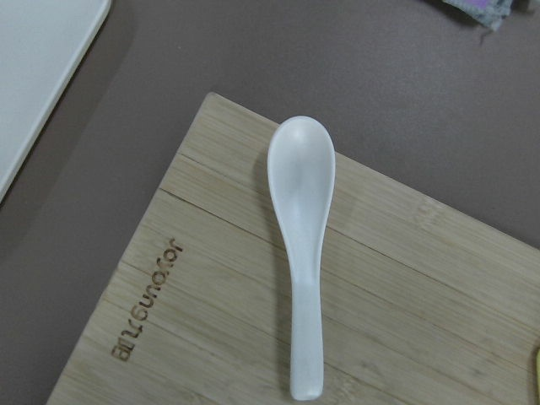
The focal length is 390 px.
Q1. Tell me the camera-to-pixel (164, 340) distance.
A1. 21.0 centimeters

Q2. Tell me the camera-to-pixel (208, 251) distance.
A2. 21.5 centimeters

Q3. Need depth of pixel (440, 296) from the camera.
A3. 21.6 centimeters

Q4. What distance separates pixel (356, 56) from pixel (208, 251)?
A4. 15.0 centimeters

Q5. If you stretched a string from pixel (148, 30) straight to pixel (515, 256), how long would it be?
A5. 25.5 centimeters

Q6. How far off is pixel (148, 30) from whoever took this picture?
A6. 24.2 centimeters

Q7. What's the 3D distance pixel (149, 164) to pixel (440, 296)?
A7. 18.3 centimeters

